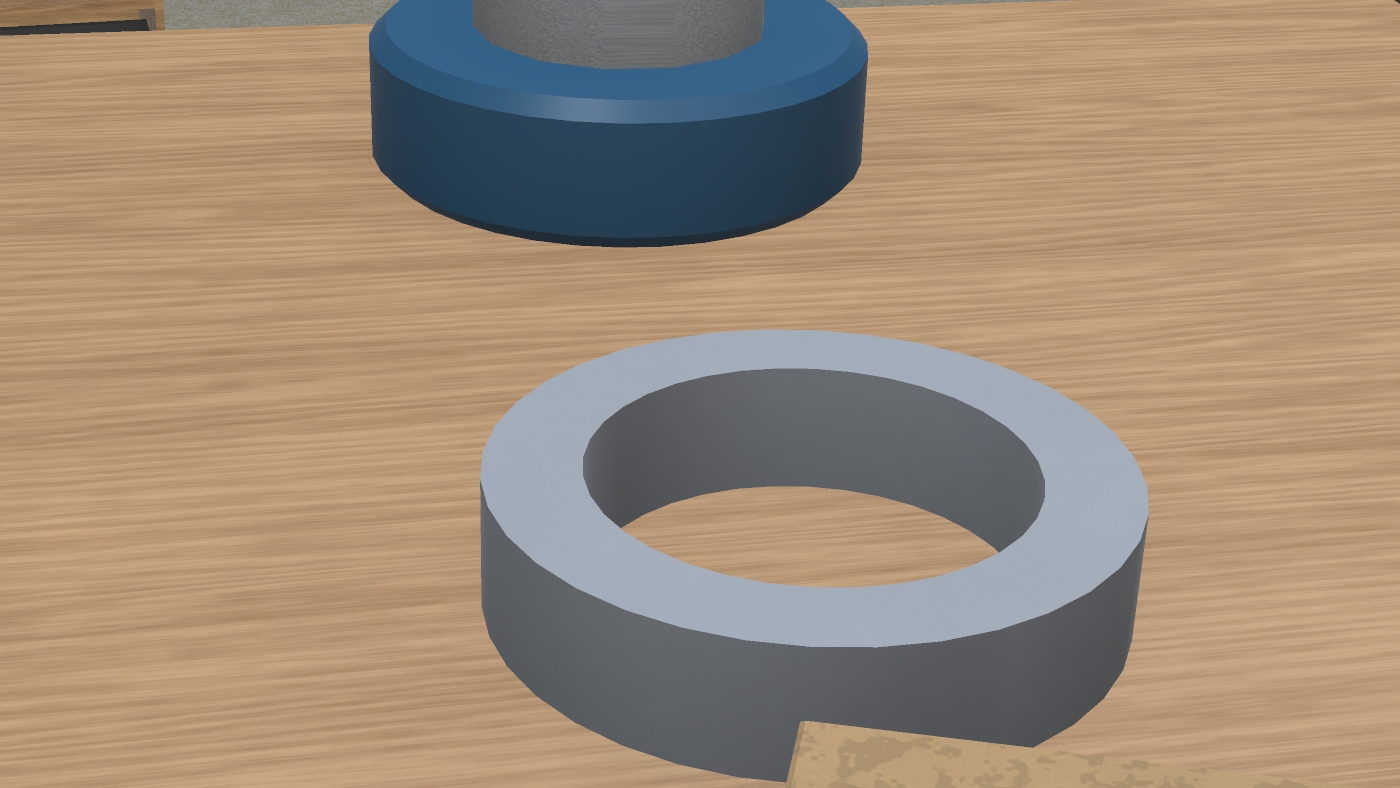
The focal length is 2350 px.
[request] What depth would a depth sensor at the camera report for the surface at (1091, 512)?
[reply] Approximately 376 mm.
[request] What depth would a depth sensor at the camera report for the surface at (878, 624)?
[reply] Approximately 343 mm.
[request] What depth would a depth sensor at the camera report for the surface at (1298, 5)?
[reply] Approximately 718 mm.
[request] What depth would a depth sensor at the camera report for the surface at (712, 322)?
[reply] Approximately 495 mm.
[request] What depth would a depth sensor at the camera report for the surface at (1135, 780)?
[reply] Approximately 299 mm.
